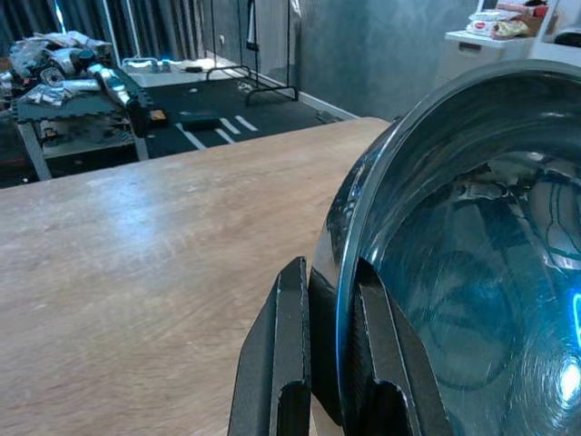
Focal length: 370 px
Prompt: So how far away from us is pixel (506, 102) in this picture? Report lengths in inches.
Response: around 4.6 in

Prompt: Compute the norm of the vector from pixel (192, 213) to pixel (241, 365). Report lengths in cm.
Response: around 36.1 cm

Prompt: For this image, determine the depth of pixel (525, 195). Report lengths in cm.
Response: around 14.8 cm

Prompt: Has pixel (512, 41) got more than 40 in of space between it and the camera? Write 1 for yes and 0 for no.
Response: 1

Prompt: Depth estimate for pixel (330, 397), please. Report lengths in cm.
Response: around 7.5 cm

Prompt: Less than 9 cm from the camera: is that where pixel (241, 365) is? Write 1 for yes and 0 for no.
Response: 1

